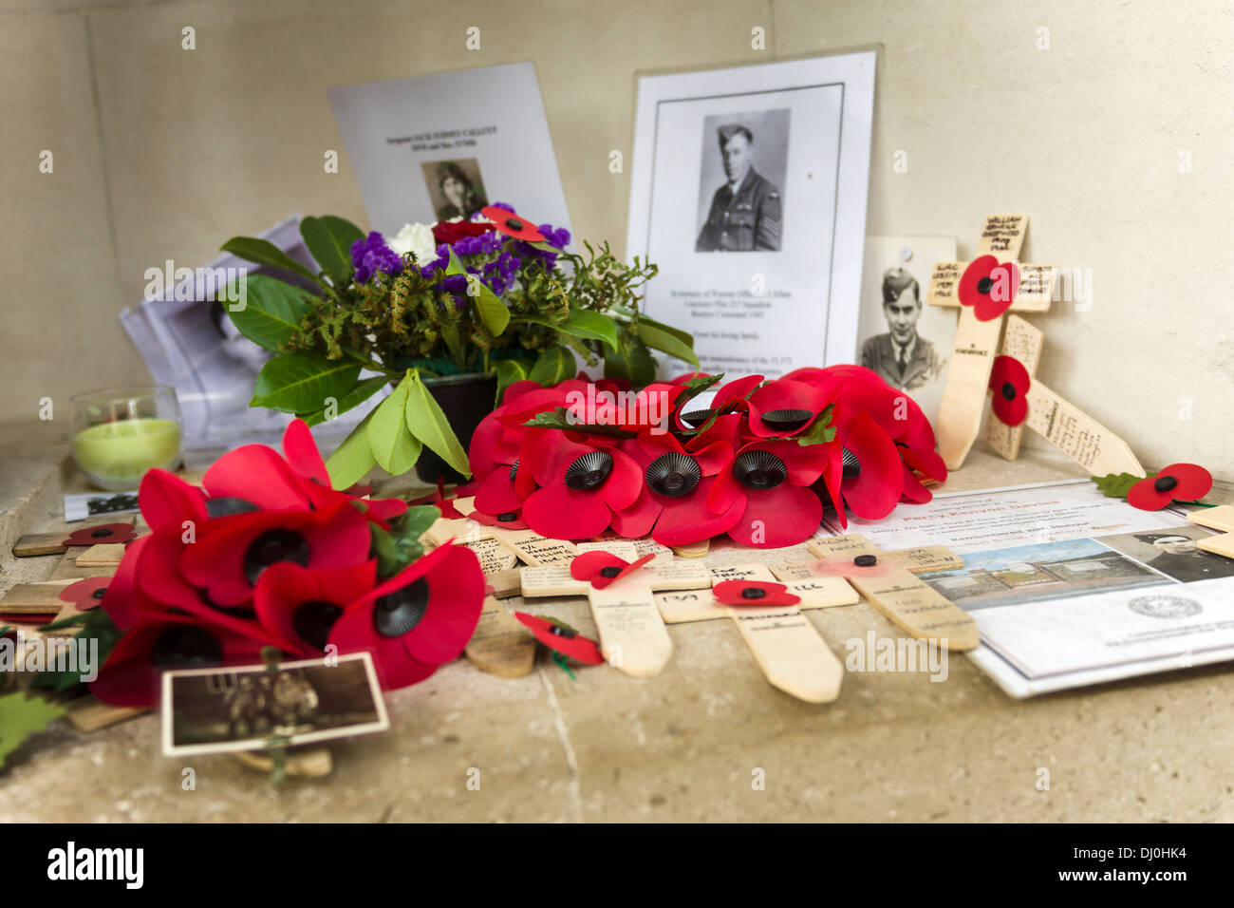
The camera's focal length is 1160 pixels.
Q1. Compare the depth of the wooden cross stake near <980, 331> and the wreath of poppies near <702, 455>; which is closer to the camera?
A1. wreath of poppies

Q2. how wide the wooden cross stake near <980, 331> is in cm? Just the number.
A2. 9.3

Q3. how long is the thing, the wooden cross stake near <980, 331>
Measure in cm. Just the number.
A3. 19.8

